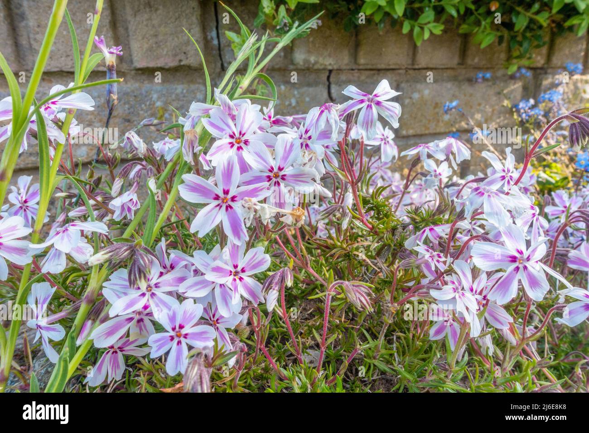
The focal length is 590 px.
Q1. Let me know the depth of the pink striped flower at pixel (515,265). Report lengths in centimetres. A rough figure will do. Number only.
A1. 17

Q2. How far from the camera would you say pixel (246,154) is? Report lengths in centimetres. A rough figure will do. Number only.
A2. 16

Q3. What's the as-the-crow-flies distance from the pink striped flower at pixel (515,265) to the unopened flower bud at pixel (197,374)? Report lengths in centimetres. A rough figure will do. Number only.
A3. 9

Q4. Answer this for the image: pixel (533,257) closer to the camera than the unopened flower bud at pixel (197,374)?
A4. No

